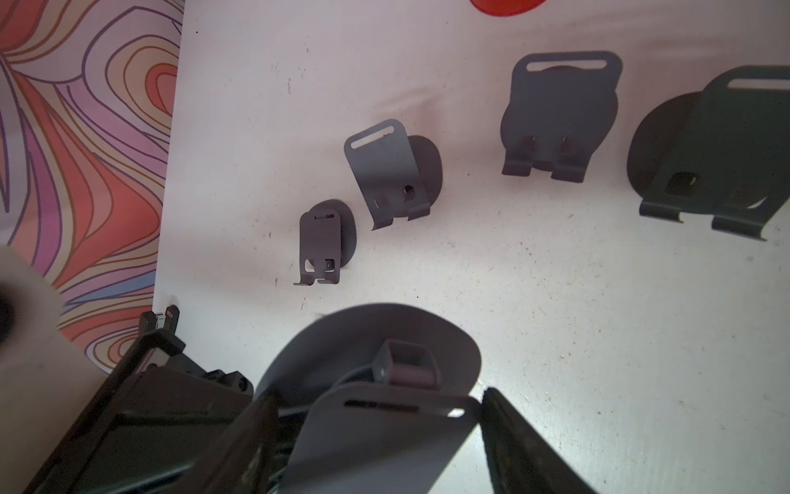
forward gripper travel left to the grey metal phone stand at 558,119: 15.2 cm.
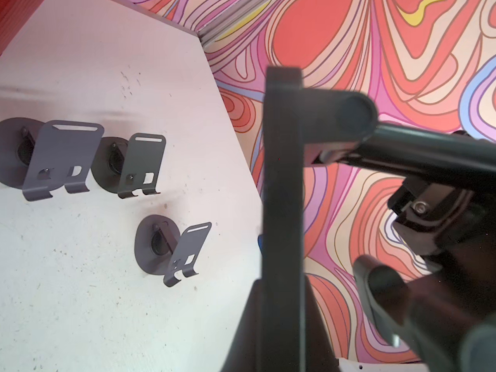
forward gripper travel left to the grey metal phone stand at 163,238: 23.7 cm.
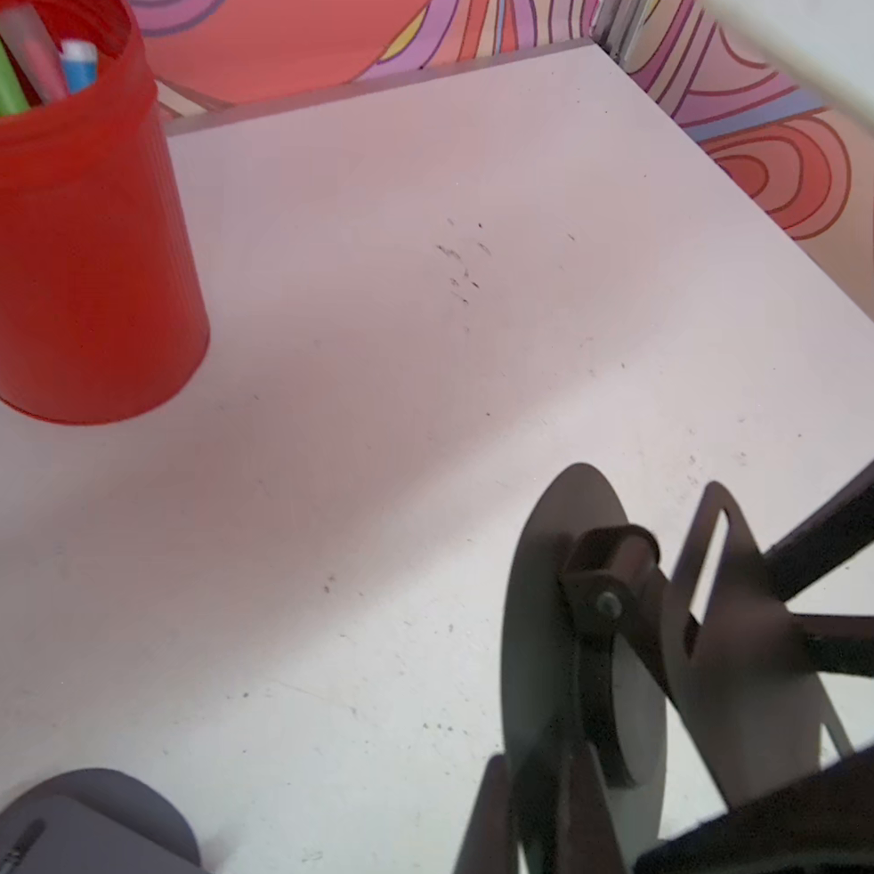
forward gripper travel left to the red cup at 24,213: 15.0 cm.
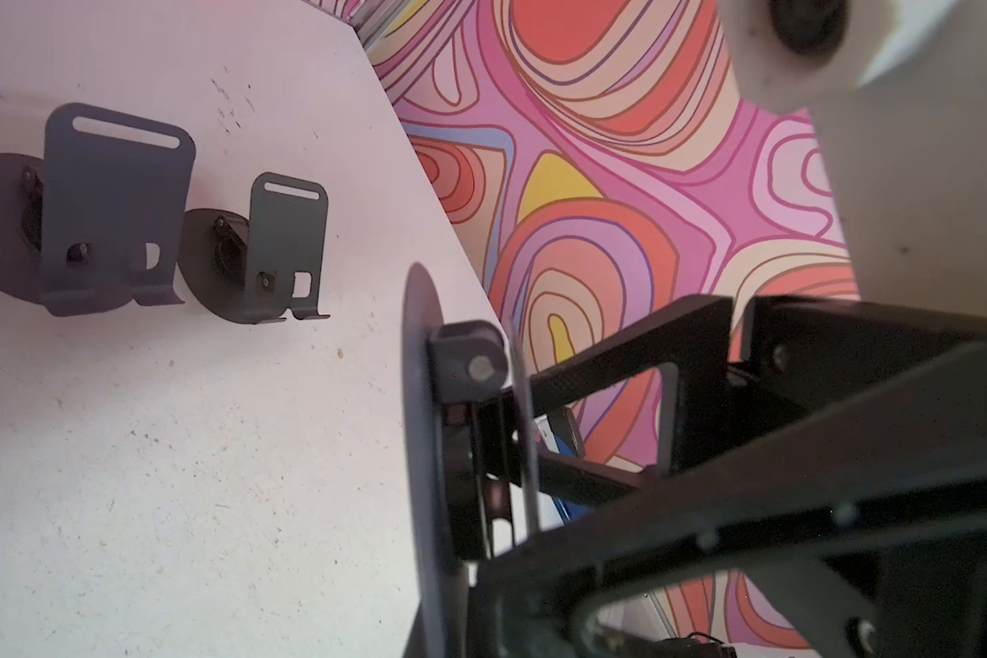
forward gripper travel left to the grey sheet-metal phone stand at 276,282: 22.4 cm.
